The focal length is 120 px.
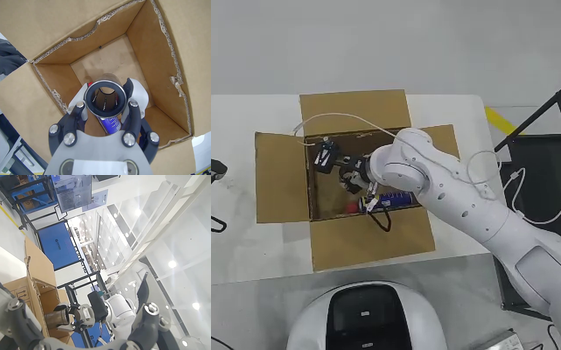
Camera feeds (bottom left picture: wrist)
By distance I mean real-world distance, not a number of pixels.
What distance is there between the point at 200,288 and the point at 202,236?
1867 mm

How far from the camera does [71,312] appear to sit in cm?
39.2

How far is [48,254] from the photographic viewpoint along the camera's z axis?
3497 mm

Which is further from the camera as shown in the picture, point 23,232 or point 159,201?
point 159,201

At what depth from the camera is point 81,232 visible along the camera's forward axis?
5.69 metres

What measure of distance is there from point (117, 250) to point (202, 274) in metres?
3.48

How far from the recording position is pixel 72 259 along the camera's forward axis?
3.51 meters

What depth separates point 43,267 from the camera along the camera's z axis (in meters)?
0.41

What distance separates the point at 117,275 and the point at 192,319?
3.56 metres

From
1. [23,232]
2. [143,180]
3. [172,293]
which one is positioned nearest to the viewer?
[23,232]

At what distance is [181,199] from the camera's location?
14.924 ft

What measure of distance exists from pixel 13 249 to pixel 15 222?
2.730 feet

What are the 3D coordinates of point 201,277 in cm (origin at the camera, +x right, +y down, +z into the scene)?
(342.6, 51.9, 470.8)

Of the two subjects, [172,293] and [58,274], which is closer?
[58,274]

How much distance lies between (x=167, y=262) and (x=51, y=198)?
507.4 centimetres

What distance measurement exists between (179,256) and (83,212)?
4.02 metres

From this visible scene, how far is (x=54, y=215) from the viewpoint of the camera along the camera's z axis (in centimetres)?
354.9

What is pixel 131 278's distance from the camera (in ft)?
21.92

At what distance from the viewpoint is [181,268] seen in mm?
5115

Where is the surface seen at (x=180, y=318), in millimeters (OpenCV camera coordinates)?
(3163, 2340, 5399)

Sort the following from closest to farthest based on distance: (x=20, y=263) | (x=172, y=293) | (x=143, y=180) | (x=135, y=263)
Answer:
(x=20, y=263), (x=143, y=180), (x=172, y=293), (x=135, y=263)

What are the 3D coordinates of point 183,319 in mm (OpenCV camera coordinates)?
(3285, 2385, 5403)

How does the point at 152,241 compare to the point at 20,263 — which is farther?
the point at 152,241
